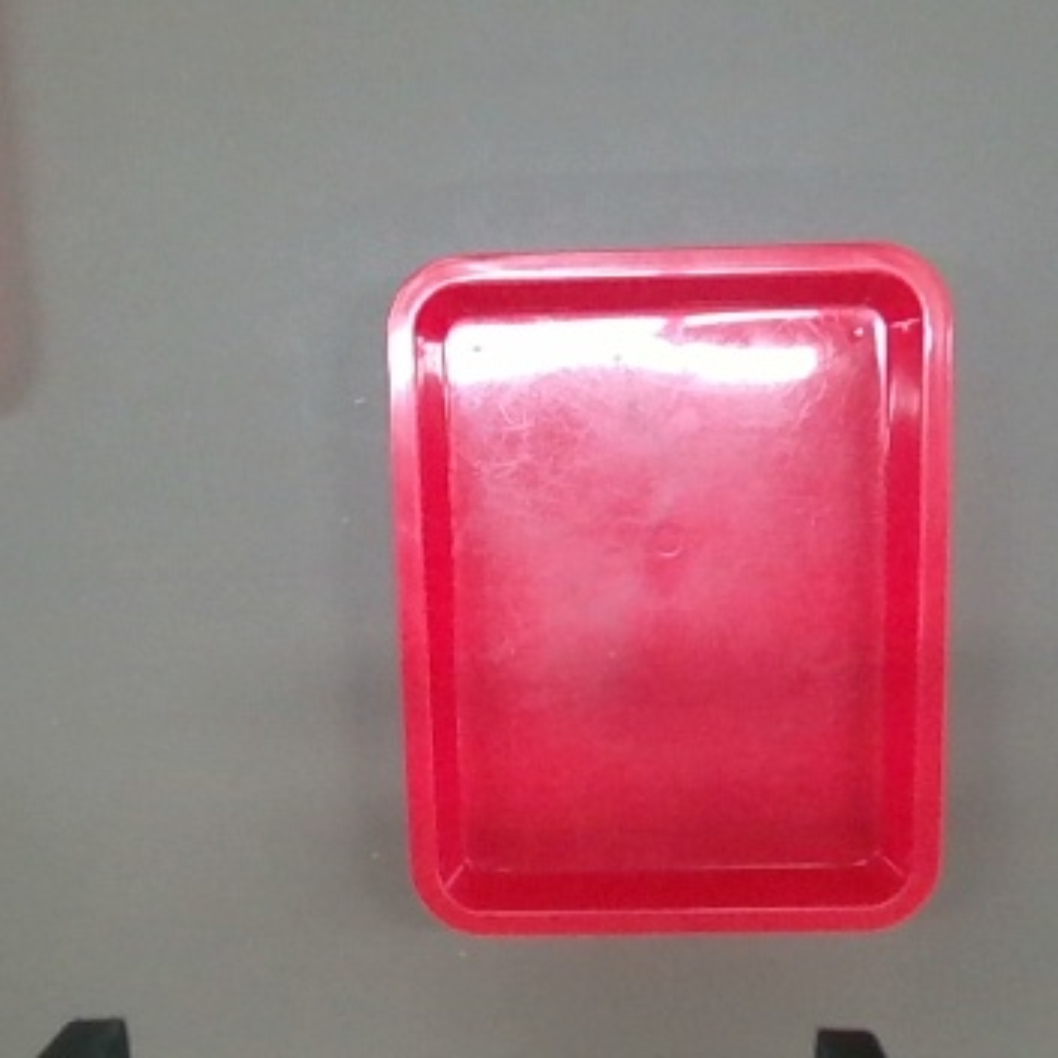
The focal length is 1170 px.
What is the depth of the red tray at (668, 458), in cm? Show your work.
Actual size ≈ 32.9 cm
Opposite edges: (667, 252), (688, 931)
Apparent size = √((688 − 667)² + (931 − 252)²) = 679 px
Depth = focal length × actual size / apparent size = 1170 × 32.9 / 679 = 56.7 cm
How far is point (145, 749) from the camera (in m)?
0.61
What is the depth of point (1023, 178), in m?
0.55
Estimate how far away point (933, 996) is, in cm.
61.3
